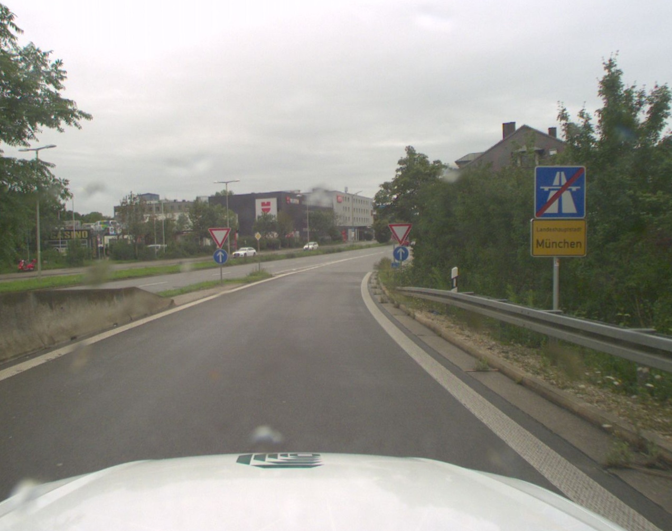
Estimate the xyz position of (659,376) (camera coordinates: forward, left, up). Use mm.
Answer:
(5959, -3361, -1160)

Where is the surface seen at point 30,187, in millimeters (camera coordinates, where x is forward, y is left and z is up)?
(9969, 6429, 1613)

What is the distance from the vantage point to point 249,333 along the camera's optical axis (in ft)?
33.3

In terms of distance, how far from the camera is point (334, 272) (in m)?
37.0

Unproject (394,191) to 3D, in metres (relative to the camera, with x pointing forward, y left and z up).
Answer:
(25.96, -2.68, 3.63)

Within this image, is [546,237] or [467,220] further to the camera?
[467,220]

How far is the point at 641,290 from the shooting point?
10.1 meters

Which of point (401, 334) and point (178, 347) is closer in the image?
point (178, 347)

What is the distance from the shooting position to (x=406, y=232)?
25.4 meters

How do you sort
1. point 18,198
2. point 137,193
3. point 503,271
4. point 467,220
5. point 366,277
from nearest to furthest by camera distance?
point 18,198
point 503,271
point 467,220
point 366,277
point 137,193

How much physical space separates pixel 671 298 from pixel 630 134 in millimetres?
3446

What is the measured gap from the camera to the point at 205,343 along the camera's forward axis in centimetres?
905

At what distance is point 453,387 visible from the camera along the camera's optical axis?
6.36 meters

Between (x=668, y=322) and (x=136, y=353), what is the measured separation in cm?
813

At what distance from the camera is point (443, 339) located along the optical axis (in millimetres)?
9859

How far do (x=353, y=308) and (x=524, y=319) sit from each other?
782 cm

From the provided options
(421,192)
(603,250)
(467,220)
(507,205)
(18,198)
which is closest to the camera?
(18,198)

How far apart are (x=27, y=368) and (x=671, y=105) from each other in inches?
489

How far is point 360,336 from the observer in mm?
10353

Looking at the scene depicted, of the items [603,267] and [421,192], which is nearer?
[603,267]

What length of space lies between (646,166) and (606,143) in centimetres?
122

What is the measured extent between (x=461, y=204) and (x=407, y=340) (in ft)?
29.1

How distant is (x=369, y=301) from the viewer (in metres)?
17.7
